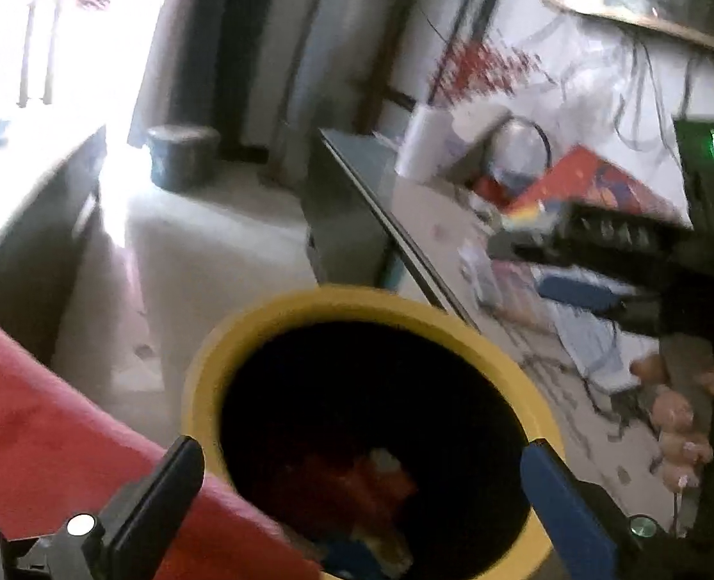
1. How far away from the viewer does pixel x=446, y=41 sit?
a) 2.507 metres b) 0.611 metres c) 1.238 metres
c) 1.238 metres
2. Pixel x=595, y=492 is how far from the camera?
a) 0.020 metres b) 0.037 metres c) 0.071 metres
c) 0.071 metres
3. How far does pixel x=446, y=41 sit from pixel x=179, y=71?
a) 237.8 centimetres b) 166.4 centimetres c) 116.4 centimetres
c) 116.4 centimetres
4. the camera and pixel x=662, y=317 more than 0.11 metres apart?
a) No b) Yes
b) Yes
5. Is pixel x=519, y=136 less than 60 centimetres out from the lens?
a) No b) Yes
a) No
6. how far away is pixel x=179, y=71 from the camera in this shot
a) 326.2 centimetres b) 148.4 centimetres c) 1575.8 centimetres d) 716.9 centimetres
b) 148.4 centimetres
